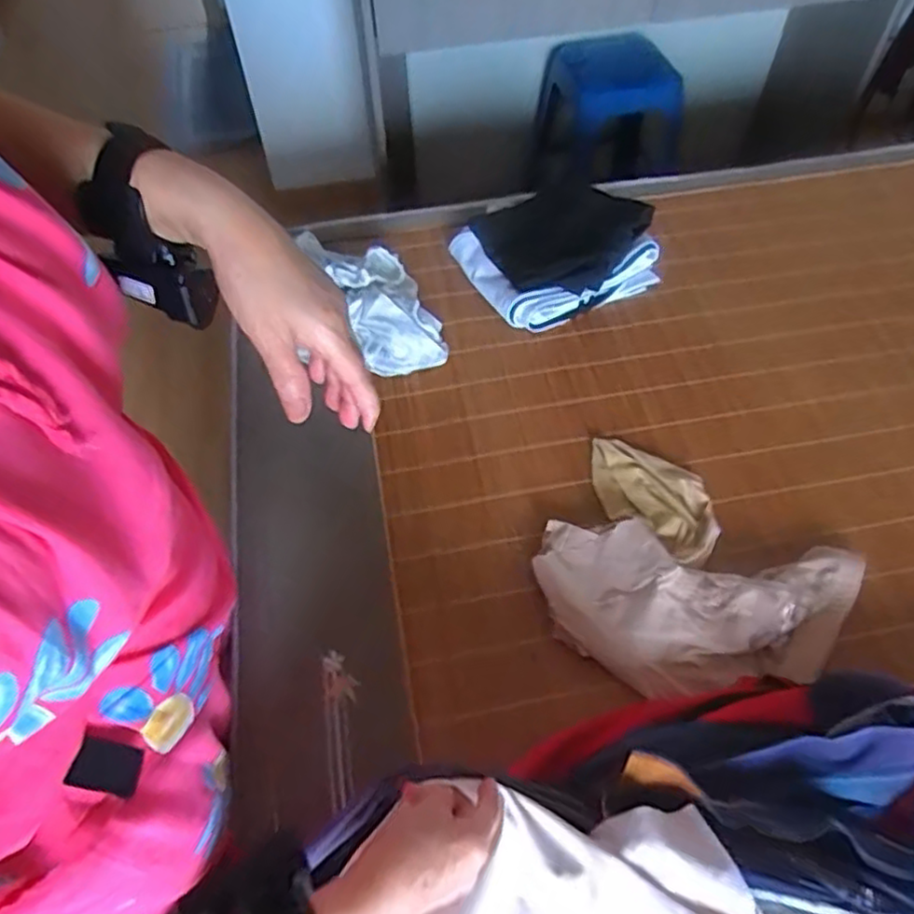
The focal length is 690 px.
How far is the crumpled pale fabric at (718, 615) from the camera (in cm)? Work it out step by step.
Endpoints: (532, 557), (854, 603)
Physical size ~ 34.2 cm
Apparent size = sqrt((854 - 532)**2 + (603 - 557)**2) = 325 px
Distance = focal length * physical size / apparent size = 690 * 34.2 / 325 = 72.6 cm
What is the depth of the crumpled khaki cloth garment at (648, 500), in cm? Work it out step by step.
Endpoints: (590, 459), (718, 537)
Physical size ~ 17.6 cm
Apparent size = sqrt((718 - 590)**2 + (537 - 459)**2) = 150 px
Distance = focal length * physical size / apparent size = 690 * 17.6 / 150 = 81.0 cm
